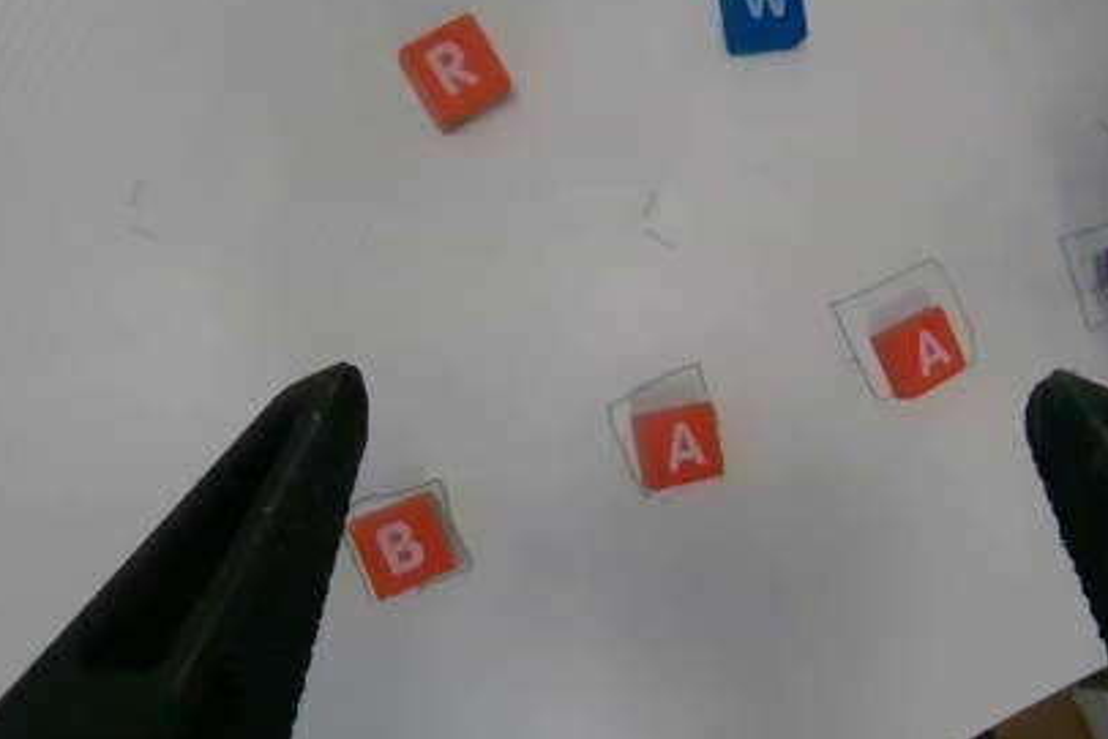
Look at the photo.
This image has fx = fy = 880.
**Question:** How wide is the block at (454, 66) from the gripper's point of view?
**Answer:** 0.031 m

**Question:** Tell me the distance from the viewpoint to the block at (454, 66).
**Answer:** 0.313 m

